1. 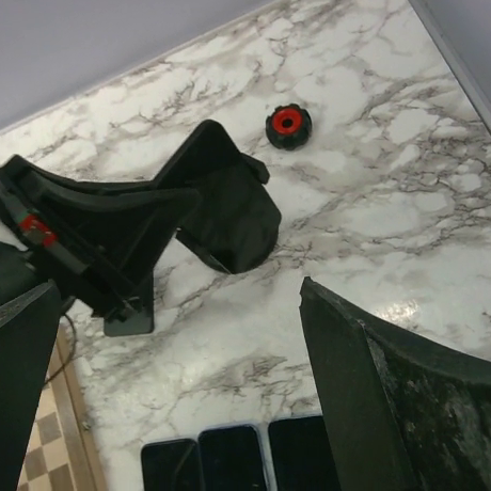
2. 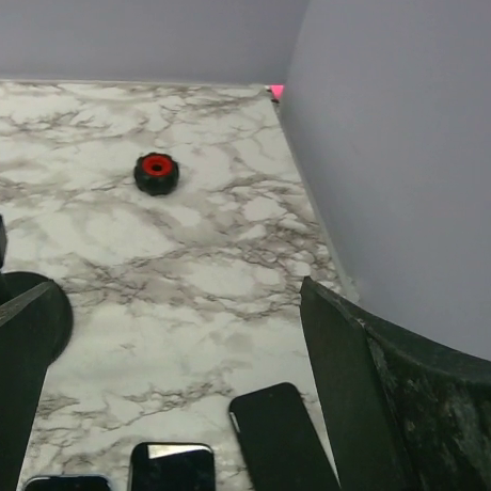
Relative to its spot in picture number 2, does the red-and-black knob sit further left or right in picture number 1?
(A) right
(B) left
(A)
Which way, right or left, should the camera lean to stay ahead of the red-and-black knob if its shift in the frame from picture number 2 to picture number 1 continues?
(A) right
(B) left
(A)
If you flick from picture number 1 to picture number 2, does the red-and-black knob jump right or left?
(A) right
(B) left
(B)
